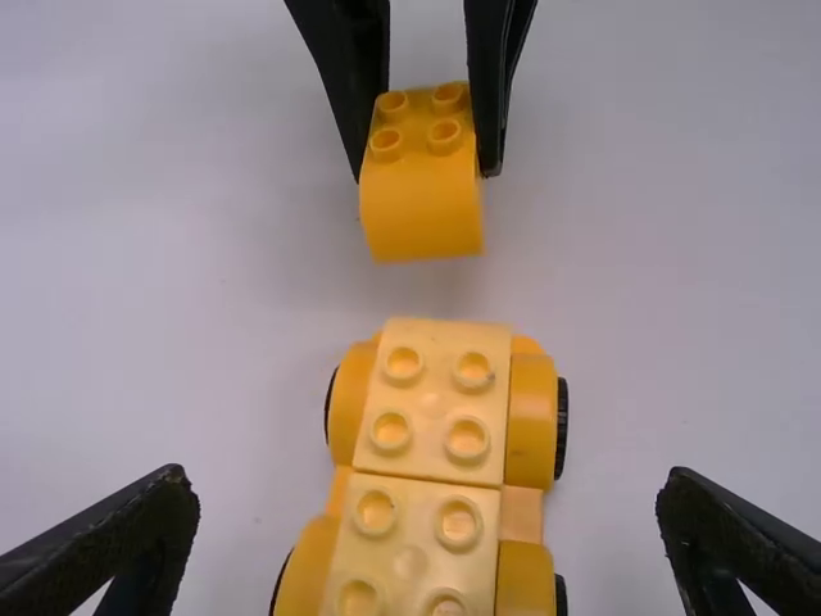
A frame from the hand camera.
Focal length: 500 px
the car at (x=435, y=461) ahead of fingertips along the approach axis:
1.0 cm.
